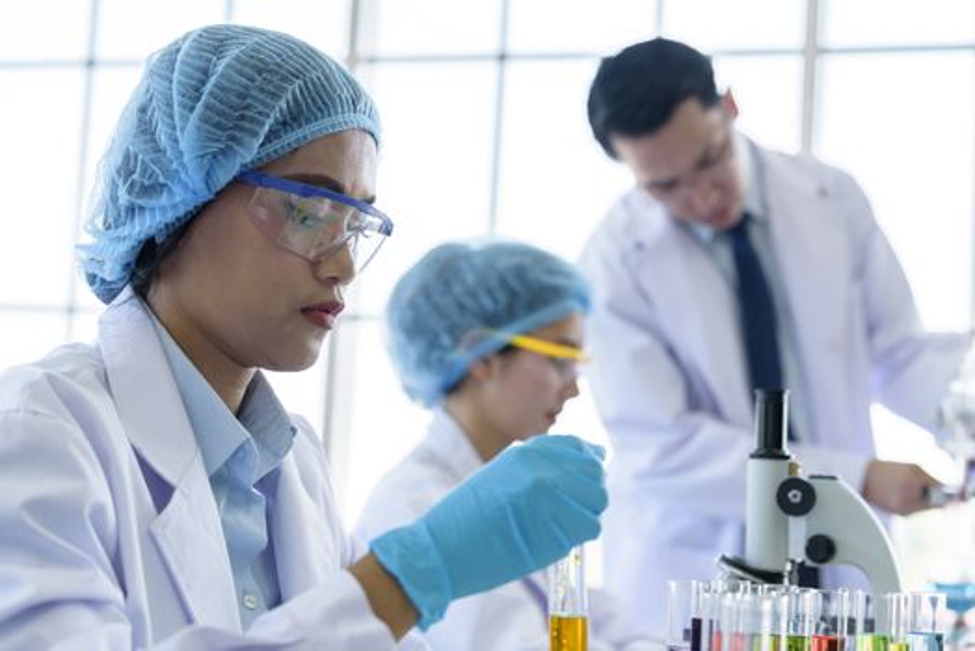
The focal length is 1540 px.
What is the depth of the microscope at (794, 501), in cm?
160.8
